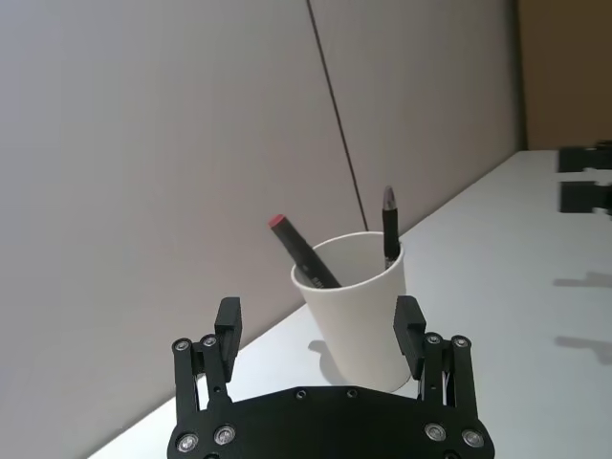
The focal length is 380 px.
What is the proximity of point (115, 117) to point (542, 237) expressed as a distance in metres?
0.47

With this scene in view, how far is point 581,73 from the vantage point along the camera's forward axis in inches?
23.29

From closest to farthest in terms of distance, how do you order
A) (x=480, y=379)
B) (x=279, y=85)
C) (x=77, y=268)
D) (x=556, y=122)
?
(x=480, y=379), (x=77, y=268), (x=279, y=85), (x=556, y=122)

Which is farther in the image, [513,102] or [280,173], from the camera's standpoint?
[513,102]

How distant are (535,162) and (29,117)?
73.0 cm

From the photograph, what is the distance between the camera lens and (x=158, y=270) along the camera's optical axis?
1.177 ft

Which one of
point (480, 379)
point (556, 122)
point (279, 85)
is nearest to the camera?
point (480, 379)

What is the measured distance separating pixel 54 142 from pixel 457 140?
21.96 inches

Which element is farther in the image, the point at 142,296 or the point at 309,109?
the point at 309,109

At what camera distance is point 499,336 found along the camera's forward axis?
0.33 meters

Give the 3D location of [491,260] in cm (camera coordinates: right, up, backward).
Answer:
(21.5, -3.4, -43.2)

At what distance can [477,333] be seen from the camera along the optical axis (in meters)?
0.34

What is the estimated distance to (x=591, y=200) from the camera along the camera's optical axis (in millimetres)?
221

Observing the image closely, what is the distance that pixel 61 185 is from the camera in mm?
302

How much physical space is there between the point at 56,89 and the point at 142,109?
64 mm

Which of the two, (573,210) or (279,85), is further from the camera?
(279,85)

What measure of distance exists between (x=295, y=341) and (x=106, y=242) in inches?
8.26

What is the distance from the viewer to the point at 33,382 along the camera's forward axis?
309mm

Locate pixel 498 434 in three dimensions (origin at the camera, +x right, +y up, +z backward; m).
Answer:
(0.129, -0.135, -0.247)

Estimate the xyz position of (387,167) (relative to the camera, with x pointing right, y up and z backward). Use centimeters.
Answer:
(11.6, 8.9, -52.8)

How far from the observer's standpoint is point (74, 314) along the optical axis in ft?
1.05

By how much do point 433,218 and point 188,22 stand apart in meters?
0.42

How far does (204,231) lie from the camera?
380 millimetres
